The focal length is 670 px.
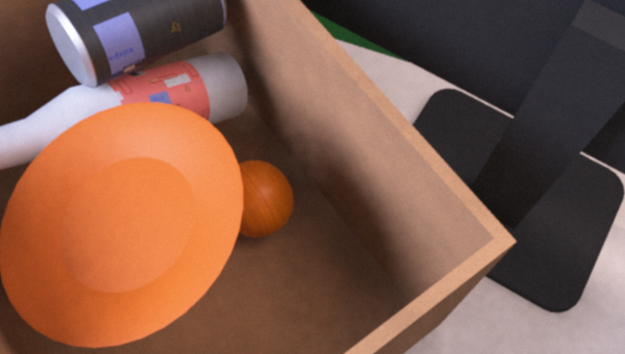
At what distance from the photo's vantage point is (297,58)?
515 millimetres

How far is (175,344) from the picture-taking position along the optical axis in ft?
1.919

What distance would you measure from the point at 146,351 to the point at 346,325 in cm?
17.6

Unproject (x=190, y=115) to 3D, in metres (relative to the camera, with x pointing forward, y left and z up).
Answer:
(0.481, 0.087, 0.044)

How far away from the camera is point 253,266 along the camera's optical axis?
618 millimetres

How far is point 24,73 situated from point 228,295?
10.57 inches

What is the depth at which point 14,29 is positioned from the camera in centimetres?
56.4

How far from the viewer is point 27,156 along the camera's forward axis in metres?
0.495

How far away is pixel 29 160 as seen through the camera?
19.73 inches

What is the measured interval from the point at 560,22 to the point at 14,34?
0.431 meters

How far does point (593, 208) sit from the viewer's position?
2.135ft

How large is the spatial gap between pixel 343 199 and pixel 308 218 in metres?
0.049

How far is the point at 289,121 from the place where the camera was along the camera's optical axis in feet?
2.019

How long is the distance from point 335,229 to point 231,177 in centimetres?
20.7

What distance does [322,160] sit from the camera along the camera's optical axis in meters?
0.597

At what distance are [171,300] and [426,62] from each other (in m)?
0.283

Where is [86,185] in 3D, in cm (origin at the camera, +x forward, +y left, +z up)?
(49.1, 16.4, -0.6)

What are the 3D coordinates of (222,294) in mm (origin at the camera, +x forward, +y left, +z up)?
(606, 81, -106)
